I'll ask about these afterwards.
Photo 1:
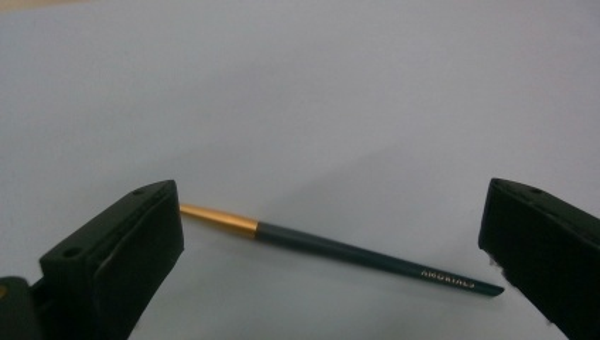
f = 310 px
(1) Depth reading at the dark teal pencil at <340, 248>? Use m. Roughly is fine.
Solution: approx. 0.13m
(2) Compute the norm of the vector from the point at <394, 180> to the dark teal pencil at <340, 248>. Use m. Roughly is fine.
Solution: approx. 0.05m
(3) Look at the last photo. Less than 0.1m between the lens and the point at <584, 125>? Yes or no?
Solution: no
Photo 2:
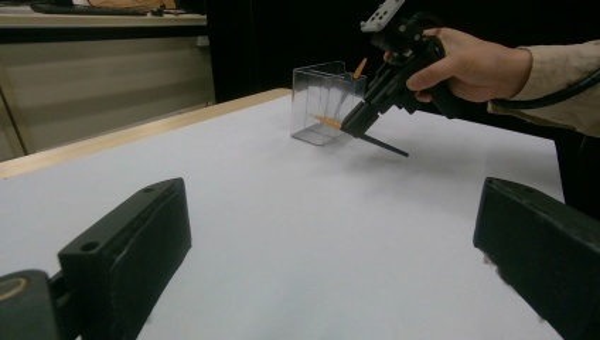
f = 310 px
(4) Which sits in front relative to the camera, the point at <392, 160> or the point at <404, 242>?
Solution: the point at <404, 242>
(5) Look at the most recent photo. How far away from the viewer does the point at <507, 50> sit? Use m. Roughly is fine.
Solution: approx. 0.33m
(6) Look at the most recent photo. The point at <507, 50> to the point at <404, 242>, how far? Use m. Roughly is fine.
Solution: approx. 0.24m
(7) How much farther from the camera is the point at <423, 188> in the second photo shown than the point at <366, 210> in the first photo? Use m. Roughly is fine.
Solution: 0.22m
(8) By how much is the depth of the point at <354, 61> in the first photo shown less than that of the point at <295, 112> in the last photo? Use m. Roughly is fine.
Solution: 0.26m
